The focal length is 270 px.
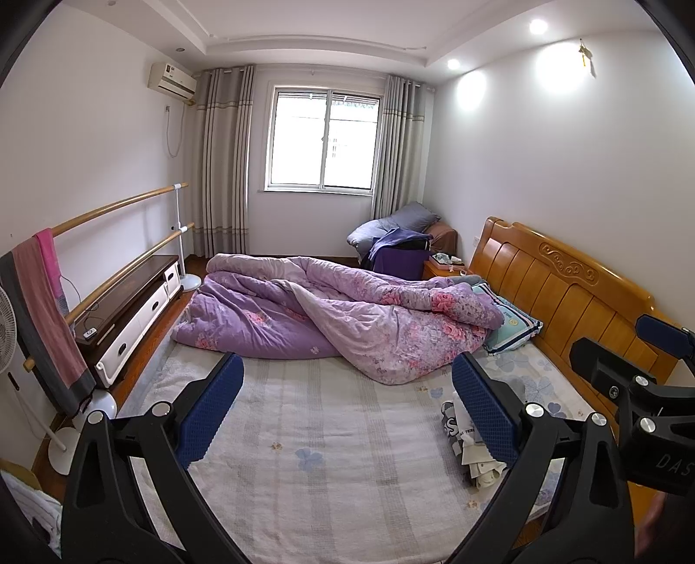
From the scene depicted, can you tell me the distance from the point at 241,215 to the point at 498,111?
3.125m

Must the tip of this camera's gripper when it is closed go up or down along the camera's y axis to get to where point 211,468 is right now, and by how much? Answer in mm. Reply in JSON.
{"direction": "down", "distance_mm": 548}

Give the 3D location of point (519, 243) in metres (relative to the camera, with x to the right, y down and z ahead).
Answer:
(1.229, -0.258, 1.575)

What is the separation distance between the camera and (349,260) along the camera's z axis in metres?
3.535

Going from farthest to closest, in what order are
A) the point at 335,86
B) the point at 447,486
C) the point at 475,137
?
1. the point at 335,86
2. the point at 475,137
3. the point at 447,486

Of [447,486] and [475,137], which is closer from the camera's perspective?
[447,486]

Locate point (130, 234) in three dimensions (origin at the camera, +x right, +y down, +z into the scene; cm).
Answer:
(-199.7, -41.5, 184.2)

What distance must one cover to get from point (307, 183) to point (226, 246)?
137.0 centimetres

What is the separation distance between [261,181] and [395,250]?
193.8 centimetres

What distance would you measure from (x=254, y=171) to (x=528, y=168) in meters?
3.003

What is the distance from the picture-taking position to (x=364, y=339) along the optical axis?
1.148m

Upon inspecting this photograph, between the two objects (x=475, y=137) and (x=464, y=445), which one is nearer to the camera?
(x=464, y=445)

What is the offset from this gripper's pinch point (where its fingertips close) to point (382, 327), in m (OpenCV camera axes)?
(0.169, 0.186, 1.070)

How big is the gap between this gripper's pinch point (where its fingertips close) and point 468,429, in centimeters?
82.5

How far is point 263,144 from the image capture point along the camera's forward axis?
2924mm

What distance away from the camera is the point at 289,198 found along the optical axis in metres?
3.270

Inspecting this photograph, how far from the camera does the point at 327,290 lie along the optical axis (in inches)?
63.33

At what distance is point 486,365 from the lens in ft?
3.871

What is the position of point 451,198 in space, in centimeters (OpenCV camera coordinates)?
(118.2, -91.5, 271.7)

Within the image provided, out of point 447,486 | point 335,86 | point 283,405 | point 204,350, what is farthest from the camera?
point 335,86

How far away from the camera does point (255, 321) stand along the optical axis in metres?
1.220

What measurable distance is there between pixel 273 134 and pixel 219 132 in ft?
2.297

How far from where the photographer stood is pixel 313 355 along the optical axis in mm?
1147

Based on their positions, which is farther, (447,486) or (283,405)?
(283,405)

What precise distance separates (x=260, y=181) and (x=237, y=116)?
3.078 feet

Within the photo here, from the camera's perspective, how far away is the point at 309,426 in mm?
821

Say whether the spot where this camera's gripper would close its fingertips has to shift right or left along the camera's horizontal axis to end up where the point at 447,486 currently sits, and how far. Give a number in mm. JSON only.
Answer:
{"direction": "right", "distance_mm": 323}
